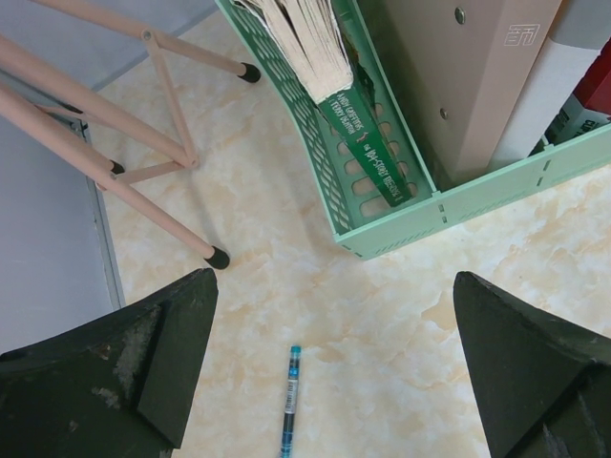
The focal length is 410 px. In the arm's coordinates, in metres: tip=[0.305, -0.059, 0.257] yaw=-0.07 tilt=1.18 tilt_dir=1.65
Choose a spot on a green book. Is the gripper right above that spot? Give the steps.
Green book: at (300, 23)
Where the gripper would land: (422, 323)
Offset right in the picture ≈ -0.027 m
Offset up in the picture ≈ 0.147 m
Picture right, in the arm's axes = (cos(yaw), sin(yaw)) = (cos(-0.07), sin(-0.07)) = (0.998, -0.070)
Picture up, in the arm's axes = (-sin(yaw), cos(yaw)) = (0.070, 0.998)
Move = offset right × picture right + offset up × picture up = -0.027 × (0.998, -0.070) + 0.147 × (0.070, 0.998) = (-0.017, 0.149) m
Goal = tip + move = (0.305, -0.059) + (-0.017, 0.149) = (0.288, 0.090) m
Length of the move = √((-0.017)² + 0.149²) = 0.150 m
Lined up (within 0.02 m)? 0.150 ≥ 0.02, so no
